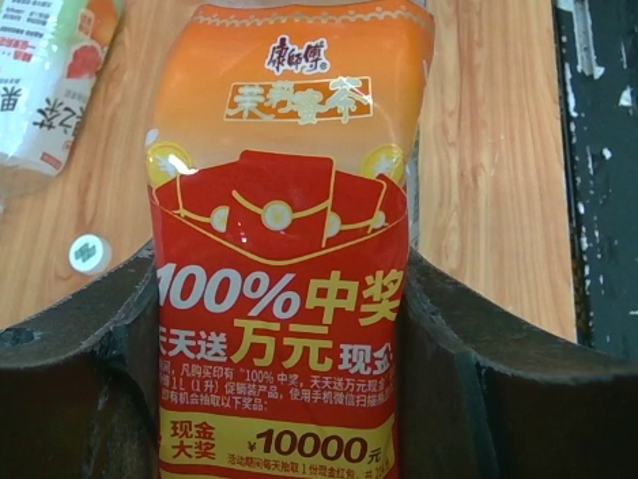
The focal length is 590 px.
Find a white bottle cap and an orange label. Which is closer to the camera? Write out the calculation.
White bottle cap: pixel (90, 255), depth ≈ 44.9 cm
Orange label: pixel (290, 94), depth ≈ 9.3 cm
Compare the depths: 9.3 < 44.9
Answer: orange label
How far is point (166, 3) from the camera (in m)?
0.532
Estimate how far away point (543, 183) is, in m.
0.397
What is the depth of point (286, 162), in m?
0.090
